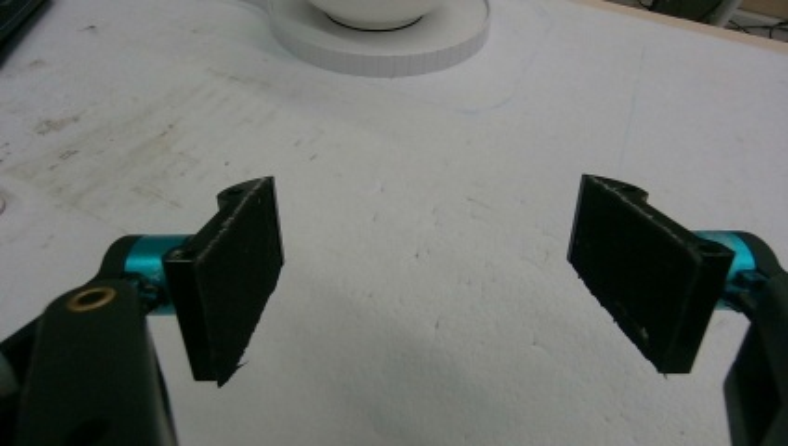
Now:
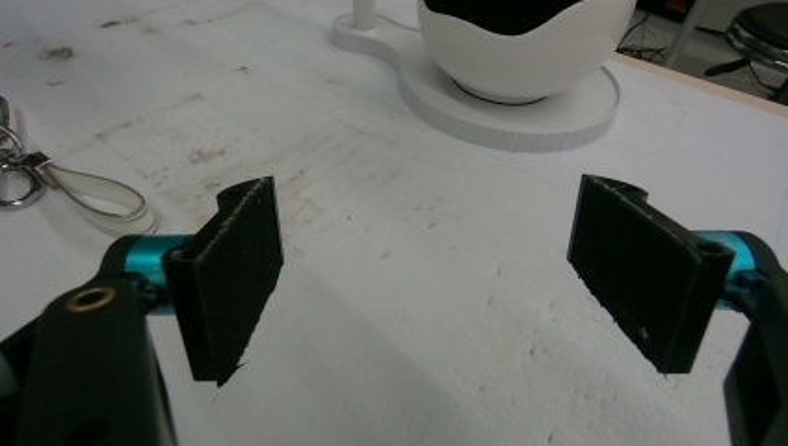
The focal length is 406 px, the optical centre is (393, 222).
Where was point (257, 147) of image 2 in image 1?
[117, 108]
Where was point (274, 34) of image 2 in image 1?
out of view
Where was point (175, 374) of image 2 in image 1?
hidden
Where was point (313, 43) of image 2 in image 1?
out of view
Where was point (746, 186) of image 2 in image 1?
[605, 80]
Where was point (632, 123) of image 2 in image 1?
[505, 37]
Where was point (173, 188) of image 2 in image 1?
[20, 164]
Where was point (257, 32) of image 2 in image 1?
out of view
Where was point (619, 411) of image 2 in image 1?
[499, 289]
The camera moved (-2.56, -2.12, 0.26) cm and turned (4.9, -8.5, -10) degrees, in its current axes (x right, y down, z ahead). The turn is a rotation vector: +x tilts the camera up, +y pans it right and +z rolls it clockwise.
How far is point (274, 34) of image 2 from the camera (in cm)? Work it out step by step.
Match in image 1: out of view, so can't triangulate
Estimated depth ≈ 38.1 cm
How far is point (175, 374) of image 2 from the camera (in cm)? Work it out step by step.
Match in image 1: hidden, so can't triangulate
Estimated depth ≈ 15.6 cm
